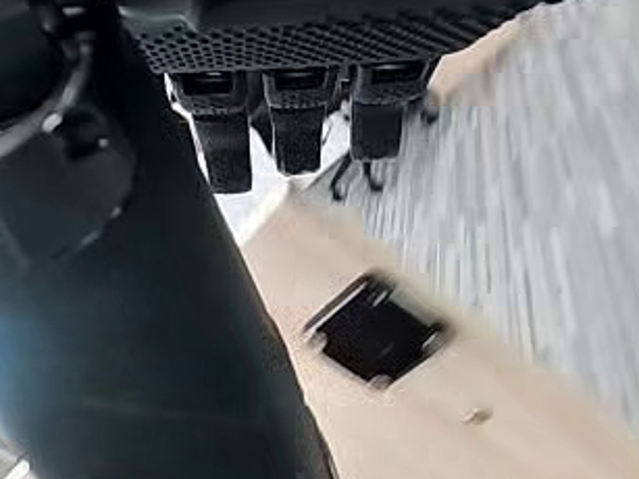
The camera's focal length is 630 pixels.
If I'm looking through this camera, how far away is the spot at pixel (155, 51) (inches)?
3.0 in from the camera.
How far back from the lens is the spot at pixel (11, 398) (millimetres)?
63 mm, roughly.
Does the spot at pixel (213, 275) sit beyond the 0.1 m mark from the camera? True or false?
false
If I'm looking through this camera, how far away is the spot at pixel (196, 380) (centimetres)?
6.7 cm or so.
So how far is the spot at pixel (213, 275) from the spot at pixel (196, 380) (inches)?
approx 0.4 in
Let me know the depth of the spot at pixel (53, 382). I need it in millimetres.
Depth: 62 mm.
